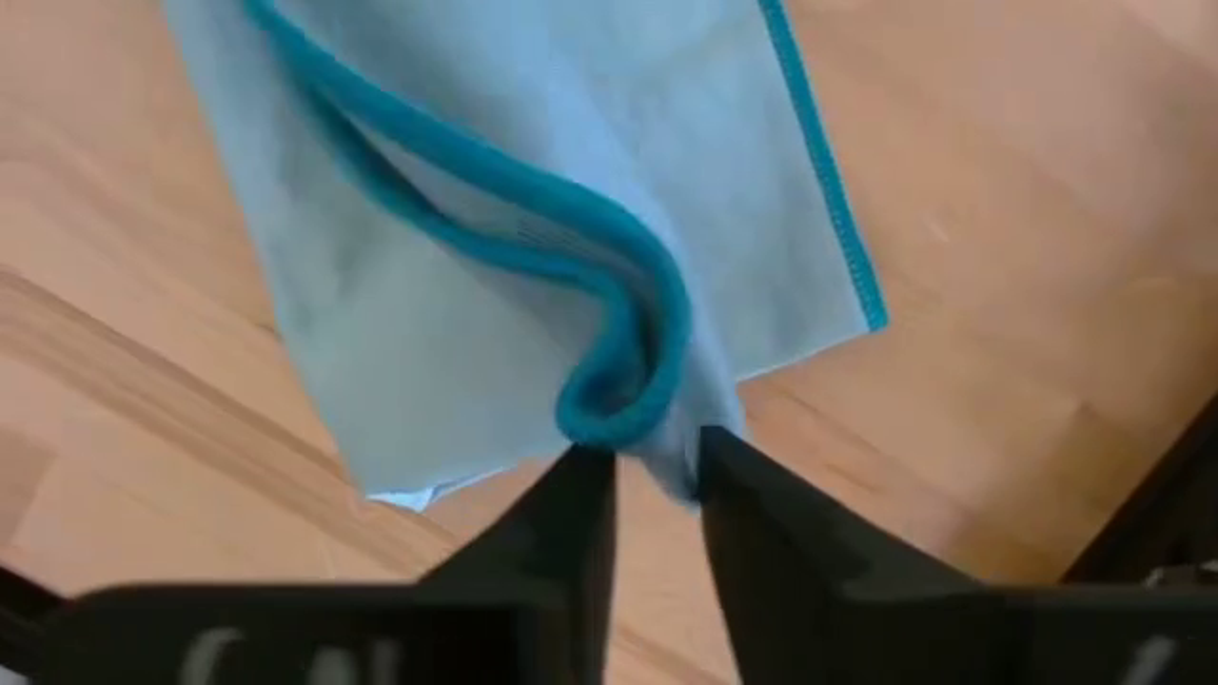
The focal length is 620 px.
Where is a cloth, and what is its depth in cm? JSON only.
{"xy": [535, 174], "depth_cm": 15.0}
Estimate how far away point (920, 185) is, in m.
0.18
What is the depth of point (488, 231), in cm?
16.1
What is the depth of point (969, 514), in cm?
19.8
